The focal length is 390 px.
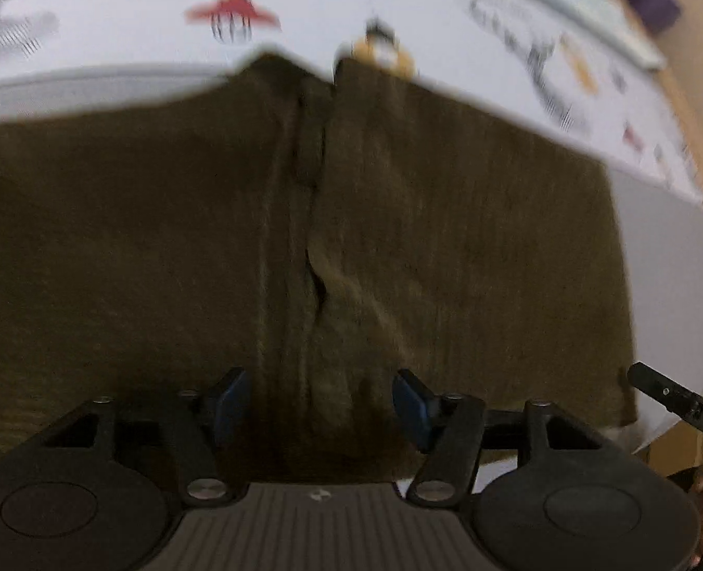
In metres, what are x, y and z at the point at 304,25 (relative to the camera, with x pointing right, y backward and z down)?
(-0.034, -0.262, -0.211)

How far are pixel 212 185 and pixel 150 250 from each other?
49 mm

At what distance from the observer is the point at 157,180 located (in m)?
0.188

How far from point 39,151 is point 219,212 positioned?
122mm

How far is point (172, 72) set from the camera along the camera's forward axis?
0.701 feet

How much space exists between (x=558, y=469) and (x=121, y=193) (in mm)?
222

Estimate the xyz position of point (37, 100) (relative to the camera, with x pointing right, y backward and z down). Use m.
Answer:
(-0.206, -0.171, -0.124)

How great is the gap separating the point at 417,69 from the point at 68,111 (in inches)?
10.75

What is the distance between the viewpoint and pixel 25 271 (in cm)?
15.3

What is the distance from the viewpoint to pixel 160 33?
215 millimetres

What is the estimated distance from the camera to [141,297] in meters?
0.178

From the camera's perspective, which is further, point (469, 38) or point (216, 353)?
point (469, 38)

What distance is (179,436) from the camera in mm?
75

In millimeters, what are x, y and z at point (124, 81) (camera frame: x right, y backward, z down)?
(-148, -199, -137)

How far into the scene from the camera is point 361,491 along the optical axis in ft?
0.207

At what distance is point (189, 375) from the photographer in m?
0.181

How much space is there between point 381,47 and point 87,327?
0.303 meters

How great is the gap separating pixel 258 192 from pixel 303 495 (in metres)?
0.178

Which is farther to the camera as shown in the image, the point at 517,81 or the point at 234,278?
the point at 517,81

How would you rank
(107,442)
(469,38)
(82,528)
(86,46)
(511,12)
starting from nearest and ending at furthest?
(82,528), (107,442), (86,46), (469,38), (511,12)

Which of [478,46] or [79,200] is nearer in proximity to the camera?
[79,200]

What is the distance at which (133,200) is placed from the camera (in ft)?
0.600

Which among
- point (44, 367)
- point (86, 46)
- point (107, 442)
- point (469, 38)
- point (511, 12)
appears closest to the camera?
point (107, 442)
